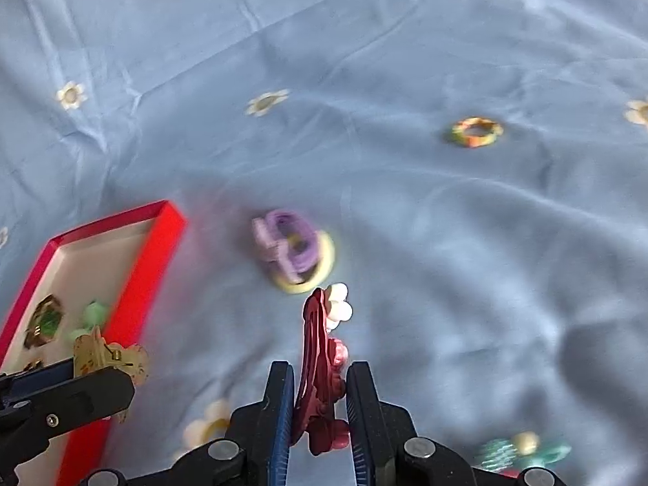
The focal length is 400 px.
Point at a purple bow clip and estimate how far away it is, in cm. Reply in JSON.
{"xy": [287, 240], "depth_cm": 21.4}
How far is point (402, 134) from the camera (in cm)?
24.9
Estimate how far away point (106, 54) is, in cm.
43.5
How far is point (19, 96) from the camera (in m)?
0.453
